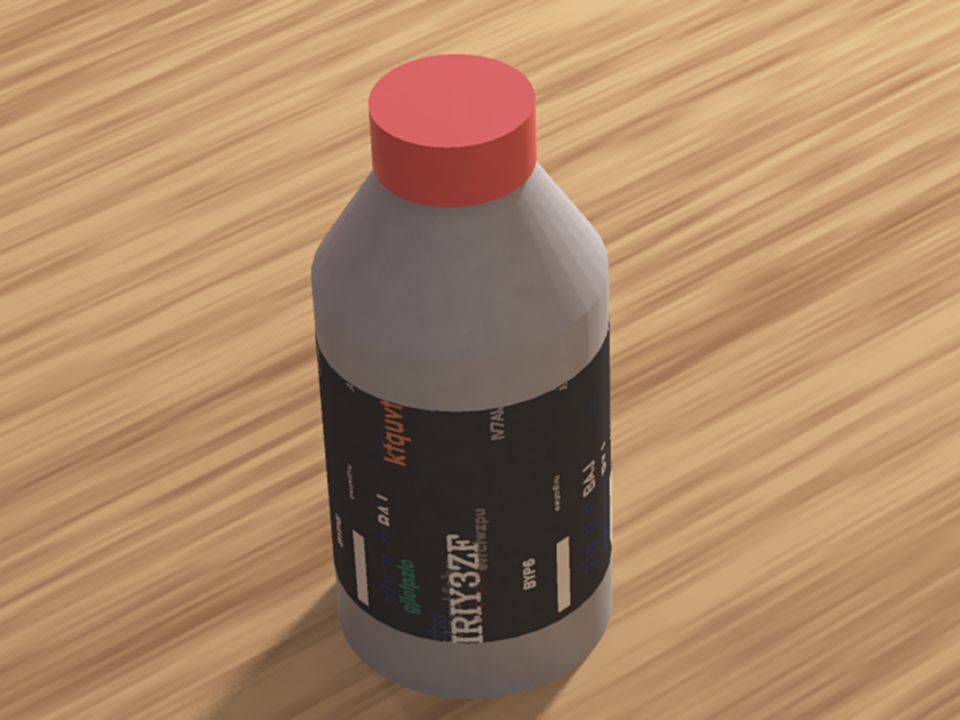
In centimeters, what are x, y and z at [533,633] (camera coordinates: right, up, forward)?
(1.0, -5.3, 62.6)

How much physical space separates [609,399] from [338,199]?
0.545 ft

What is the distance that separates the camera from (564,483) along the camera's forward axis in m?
0.608

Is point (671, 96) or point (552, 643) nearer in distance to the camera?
point (552, 643)

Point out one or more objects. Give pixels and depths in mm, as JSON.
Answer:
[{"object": "bottle", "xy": [465, 393], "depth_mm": 586}]

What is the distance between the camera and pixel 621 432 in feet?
2.283

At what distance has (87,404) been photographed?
2.328 ft

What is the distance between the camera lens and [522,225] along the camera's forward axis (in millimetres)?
582

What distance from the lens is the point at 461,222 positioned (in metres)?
0.578

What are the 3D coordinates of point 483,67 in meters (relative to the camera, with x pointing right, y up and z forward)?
(0.001, 0.053, 0.587)

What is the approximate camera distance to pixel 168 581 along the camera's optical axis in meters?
0.663

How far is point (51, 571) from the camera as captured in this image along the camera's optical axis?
2.188 feet

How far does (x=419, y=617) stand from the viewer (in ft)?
2.042

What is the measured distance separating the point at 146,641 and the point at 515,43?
230 mm

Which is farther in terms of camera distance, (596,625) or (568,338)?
(596,625)

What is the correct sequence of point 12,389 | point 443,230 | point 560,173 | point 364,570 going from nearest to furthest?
point 443,230, point 364,570, point 12,389, point 560,173

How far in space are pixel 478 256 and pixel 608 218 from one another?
0.596 feet

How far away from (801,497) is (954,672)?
5.9 centimetres
